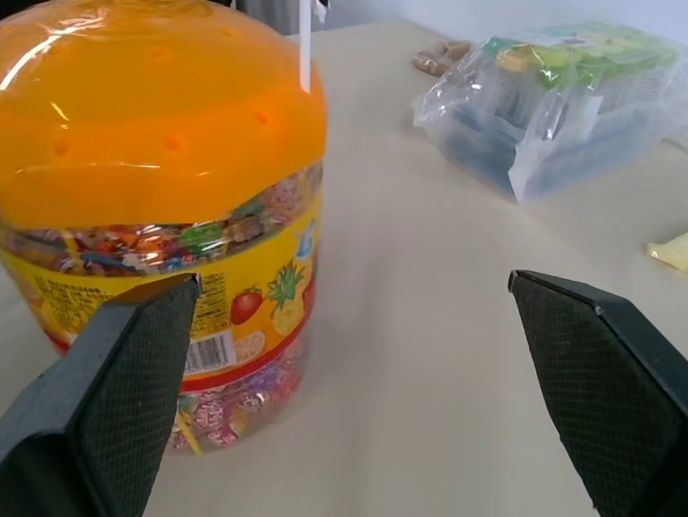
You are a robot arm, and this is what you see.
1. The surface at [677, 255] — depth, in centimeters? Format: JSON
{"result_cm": 36.2}
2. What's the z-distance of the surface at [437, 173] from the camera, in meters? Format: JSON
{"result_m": 0.461}
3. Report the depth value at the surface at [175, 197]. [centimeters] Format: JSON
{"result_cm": 12.4}
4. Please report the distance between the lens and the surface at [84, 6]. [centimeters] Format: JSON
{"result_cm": 14.8}
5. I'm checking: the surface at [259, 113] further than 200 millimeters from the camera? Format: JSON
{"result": false}
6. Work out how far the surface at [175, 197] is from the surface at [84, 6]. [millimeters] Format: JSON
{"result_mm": 82}
